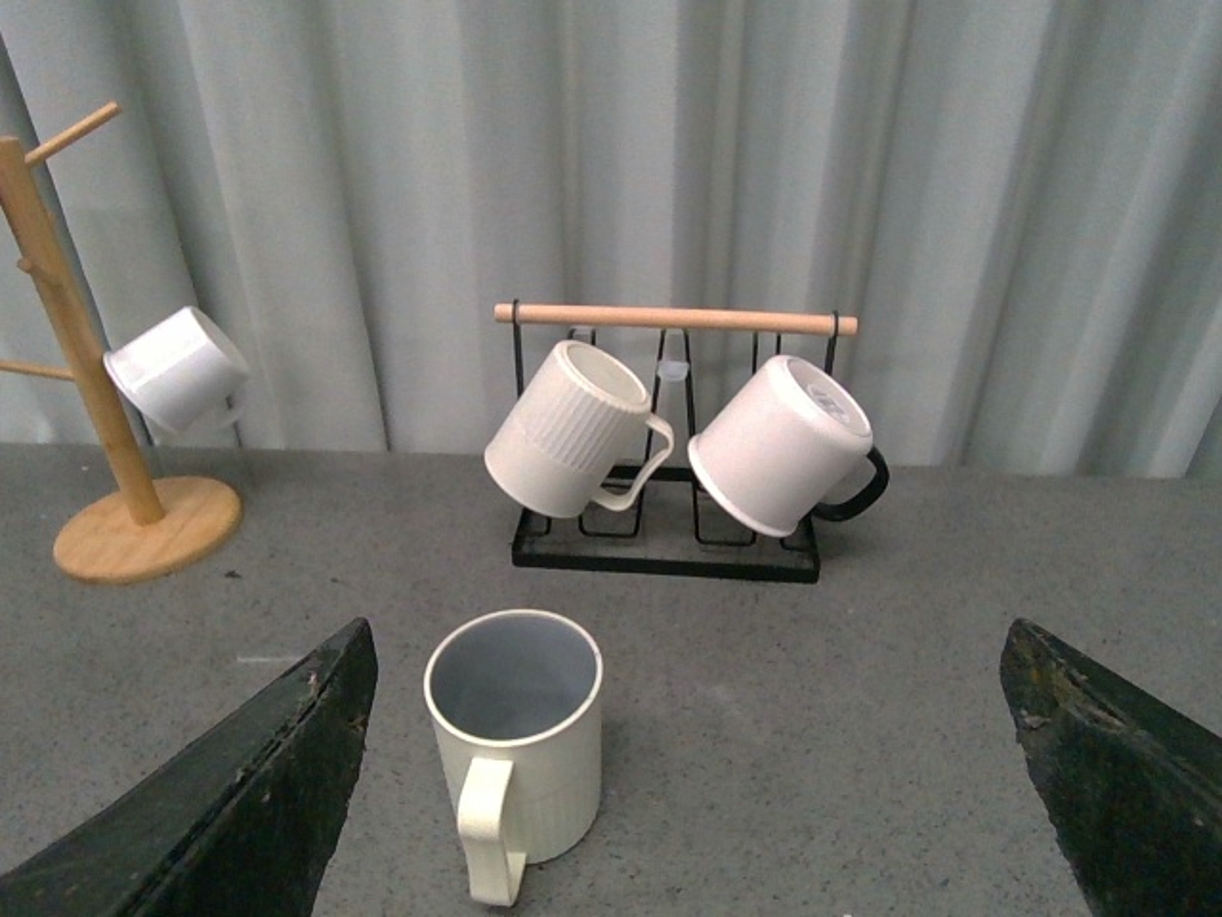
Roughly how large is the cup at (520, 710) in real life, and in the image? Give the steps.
True size ≈ 12.1 cm
Edges: (497, 611), (555, 857)
Size in pixels = √((555 − 497)² + (857 − 611)²) = 253 px
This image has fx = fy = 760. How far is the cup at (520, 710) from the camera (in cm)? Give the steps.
Distance = focal length × true size / size in pixels = 760 × 12.1 / 253 = 36.3 cm
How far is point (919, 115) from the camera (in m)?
0.577
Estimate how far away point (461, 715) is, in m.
0.377
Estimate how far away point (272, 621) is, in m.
0.511
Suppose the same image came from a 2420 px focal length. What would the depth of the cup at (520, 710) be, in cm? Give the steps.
Distance = focal length × true size / size in pixels = 2420 × 12.1 / 253 = 115.7 cm
